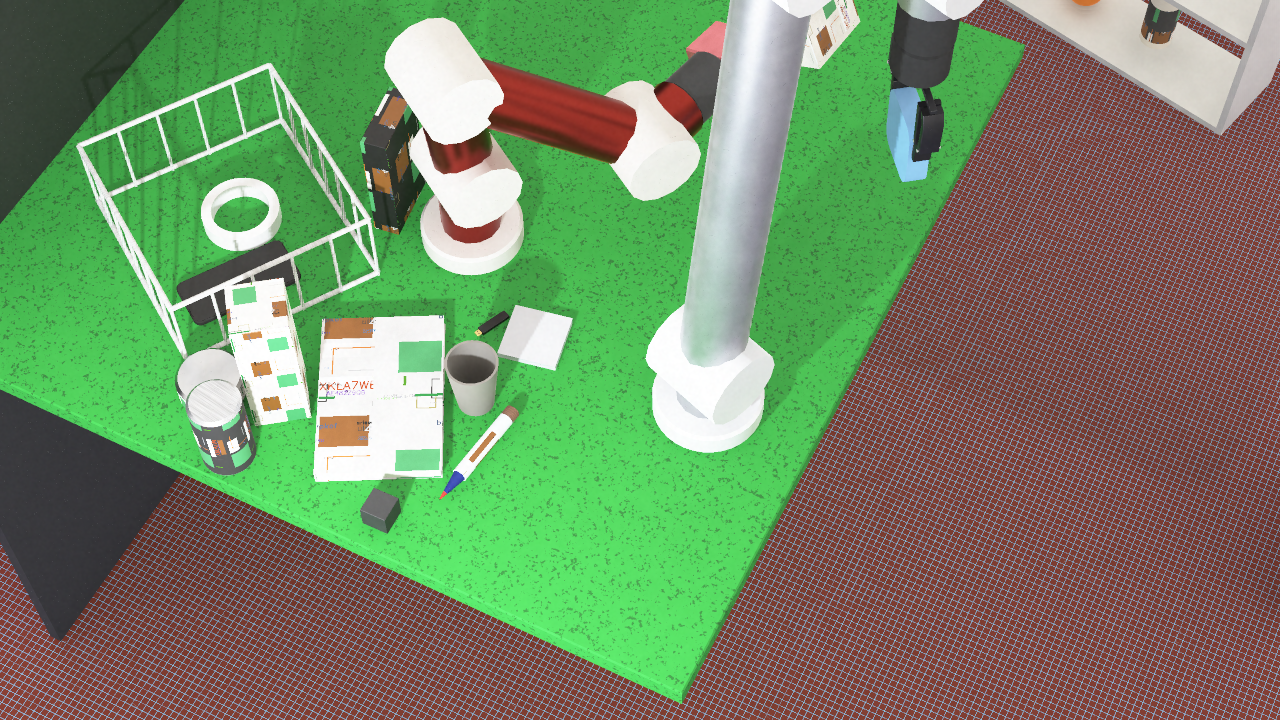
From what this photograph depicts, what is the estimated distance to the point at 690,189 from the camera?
2803mm

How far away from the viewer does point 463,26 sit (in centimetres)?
295.8

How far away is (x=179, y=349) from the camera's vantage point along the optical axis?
265.8 cm

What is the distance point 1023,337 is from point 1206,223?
436 millimetres

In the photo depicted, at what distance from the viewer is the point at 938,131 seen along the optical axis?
2415 millimetres

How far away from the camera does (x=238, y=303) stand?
96.85 inches

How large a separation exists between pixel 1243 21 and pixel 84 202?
2.11m

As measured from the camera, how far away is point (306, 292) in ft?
8.90

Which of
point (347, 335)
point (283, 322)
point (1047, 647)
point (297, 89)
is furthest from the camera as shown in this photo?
point (1047, 647)

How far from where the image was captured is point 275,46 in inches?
115.68

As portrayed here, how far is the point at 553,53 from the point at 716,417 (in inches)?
26.95

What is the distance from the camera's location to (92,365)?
2.65 metres

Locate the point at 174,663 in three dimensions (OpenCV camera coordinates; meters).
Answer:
(-0.744, 0.485, 3.385)

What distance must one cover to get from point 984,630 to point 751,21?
163.3 centimetres

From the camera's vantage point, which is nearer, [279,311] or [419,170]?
[279,311]

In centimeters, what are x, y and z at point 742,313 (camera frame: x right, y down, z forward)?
(11.6, -5.3, 240.7)

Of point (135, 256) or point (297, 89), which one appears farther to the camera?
point (297, 89)
